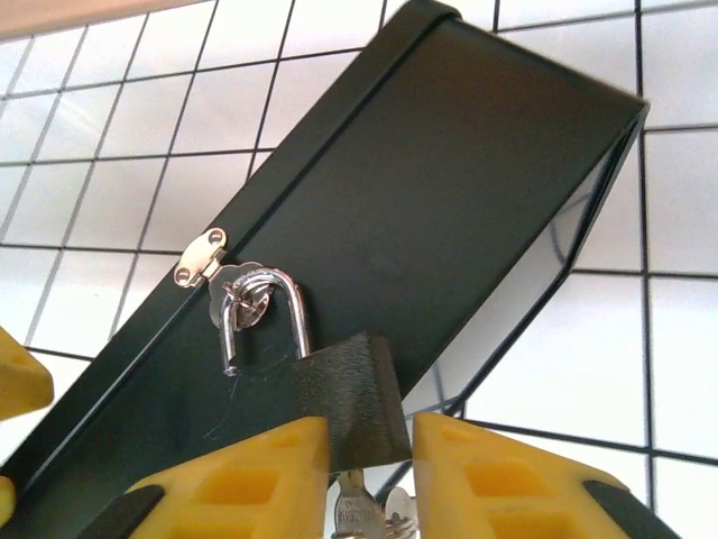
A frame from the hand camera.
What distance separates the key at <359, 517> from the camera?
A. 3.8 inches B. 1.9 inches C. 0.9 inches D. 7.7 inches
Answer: A. 3.8 inches
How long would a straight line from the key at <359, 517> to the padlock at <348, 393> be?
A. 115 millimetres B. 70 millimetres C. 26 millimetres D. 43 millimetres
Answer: C. 26 millimetres
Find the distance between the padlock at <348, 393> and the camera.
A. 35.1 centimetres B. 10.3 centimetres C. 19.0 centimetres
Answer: B. 10.3 centimetres
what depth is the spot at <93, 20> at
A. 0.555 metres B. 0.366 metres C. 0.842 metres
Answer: A. 0.555 metres
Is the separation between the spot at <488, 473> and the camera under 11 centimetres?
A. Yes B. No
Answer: A. Yes
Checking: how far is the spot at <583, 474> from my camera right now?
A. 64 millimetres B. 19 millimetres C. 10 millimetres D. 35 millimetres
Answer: A. 64 millimetres
